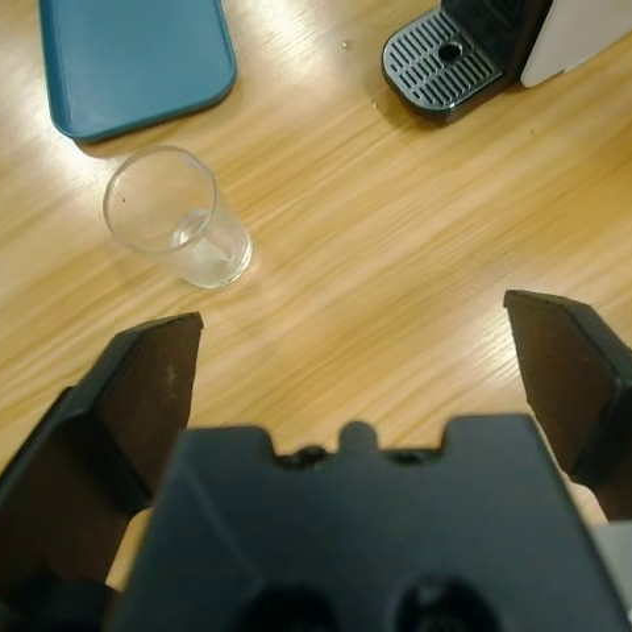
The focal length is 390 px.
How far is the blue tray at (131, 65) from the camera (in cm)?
36.7
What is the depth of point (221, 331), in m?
0.315
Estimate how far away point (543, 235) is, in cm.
31.4
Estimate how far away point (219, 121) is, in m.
0.343
